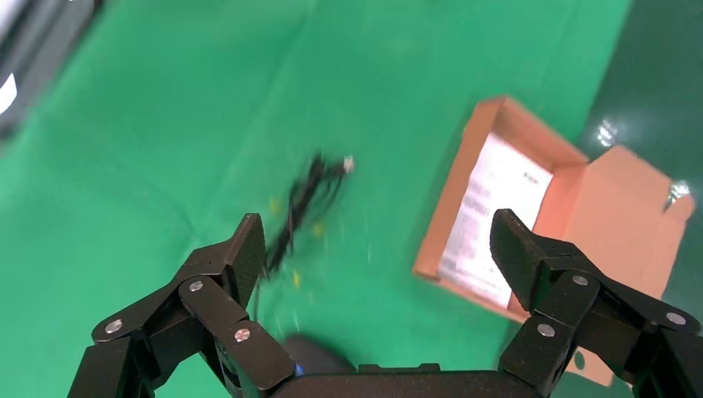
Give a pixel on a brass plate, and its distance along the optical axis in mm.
Not in frame.

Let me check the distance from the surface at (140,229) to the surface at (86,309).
82 mm.

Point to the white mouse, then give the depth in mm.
Not in frame.

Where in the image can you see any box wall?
(444,207)

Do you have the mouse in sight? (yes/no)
Yes.

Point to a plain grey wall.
Not in frame.

